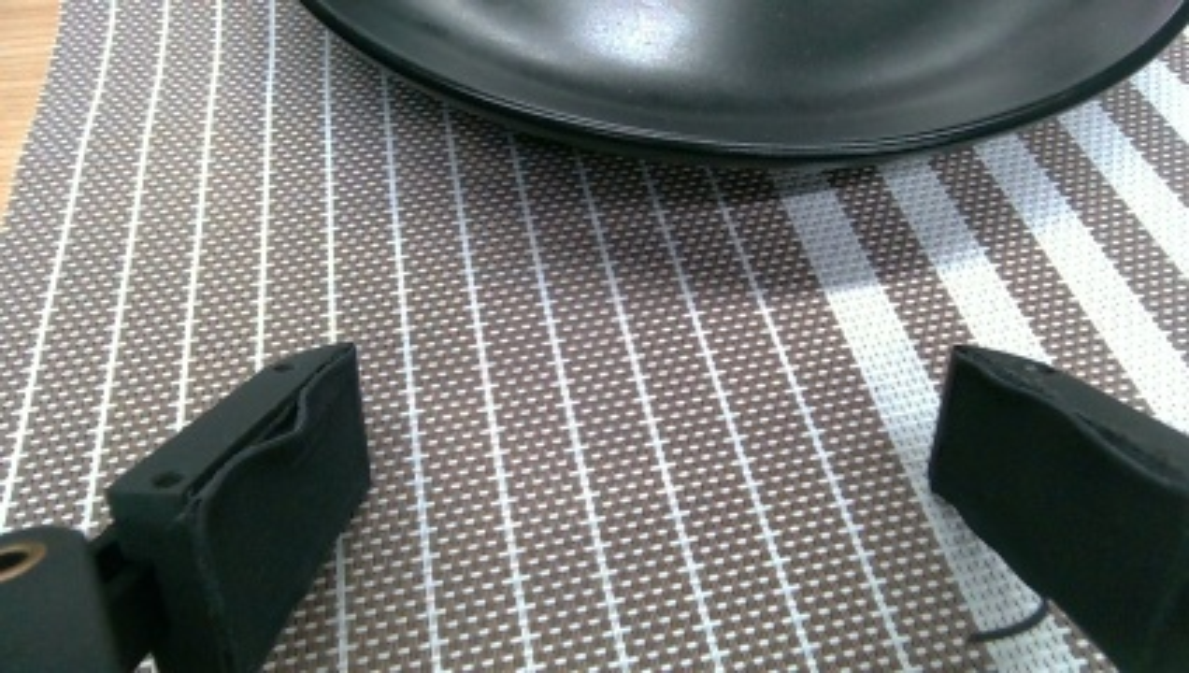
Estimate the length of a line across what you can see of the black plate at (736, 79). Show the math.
True size ≈ 11.9 cm
Edges: (410, 81), (1120, 81)
Size in pixels = 1120 − 410 = 710 px
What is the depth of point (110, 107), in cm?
13.5
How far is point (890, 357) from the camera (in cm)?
10.6
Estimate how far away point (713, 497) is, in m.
0.095
